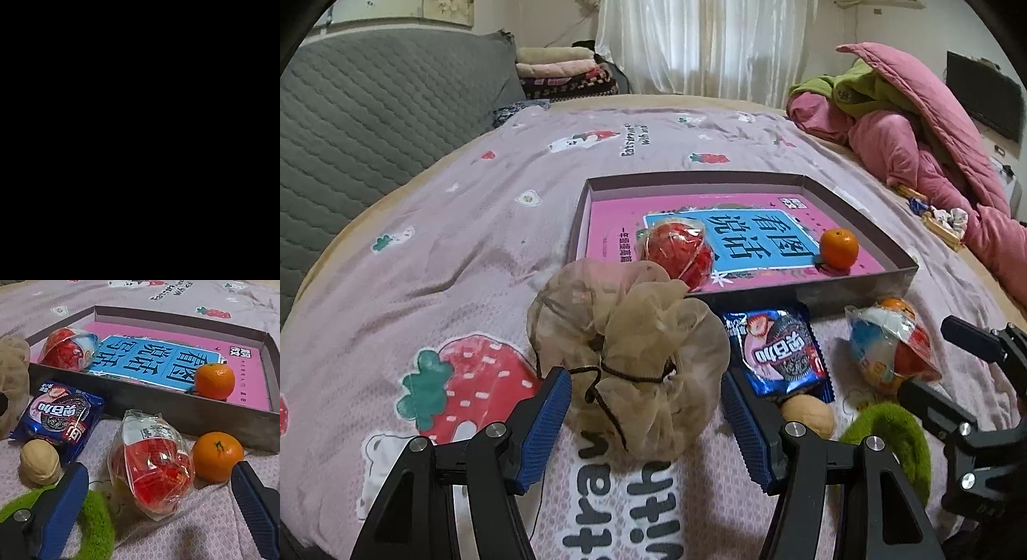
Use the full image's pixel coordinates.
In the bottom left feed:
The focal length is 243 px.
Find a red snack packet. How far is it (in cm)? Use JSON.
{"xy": [154, 465], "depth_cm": 12.0}
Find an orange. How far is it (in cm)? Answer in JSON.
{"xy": [215, 381], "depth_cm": 21.4}
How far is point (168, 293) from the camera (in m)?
0.58
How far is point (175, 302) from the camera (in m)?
0.52
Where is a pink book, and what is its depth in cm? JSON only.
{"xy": [247, 370], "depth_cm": 29.0}
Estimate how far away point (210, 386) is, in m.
0.22
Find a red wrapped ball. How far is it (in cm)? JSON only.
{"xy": [69, 352], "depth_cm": 22.3}
